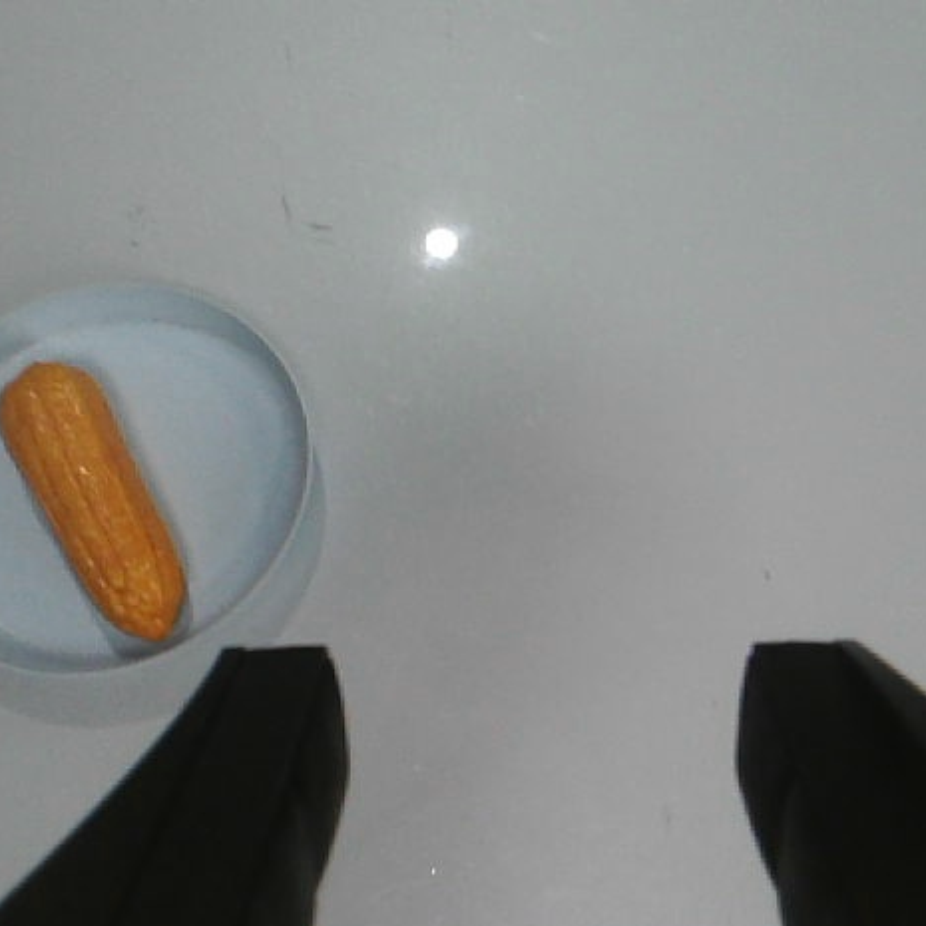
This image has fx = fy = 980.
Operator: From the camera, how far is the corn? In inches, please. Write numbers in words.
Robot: sixteen inches
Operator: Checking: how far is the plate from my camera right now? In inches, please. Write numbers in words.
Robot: eighteen inches
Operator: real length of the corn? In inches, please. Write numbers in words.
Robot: five inches
